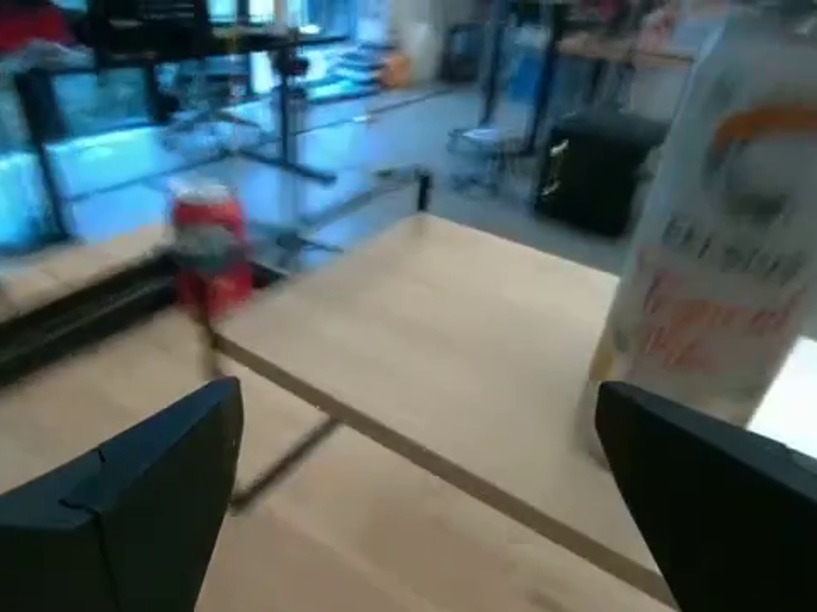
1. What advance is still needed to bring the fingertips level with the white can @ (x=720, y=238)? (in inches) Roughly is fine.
~2 in
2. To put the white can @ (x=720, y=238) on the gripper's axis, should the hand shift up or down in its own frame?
up
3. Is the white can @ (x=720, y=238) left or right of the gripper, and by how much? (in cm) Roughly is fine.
8 cm right
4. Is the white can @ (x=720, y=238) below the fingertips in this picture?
no
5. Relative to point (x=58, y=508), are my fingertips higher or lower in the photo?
higher
